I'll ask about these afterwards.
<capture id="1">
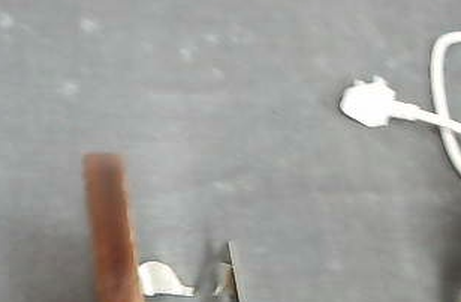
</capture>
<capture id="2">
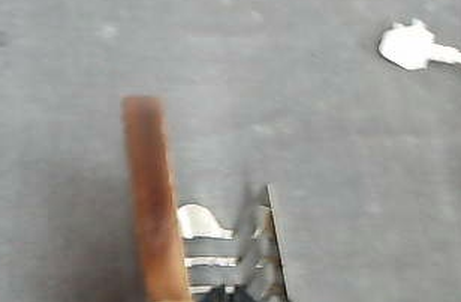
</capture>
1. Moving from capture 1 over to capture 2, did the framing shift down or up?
Down
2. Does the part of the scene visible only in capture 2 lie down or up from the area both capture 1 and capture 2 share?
Down
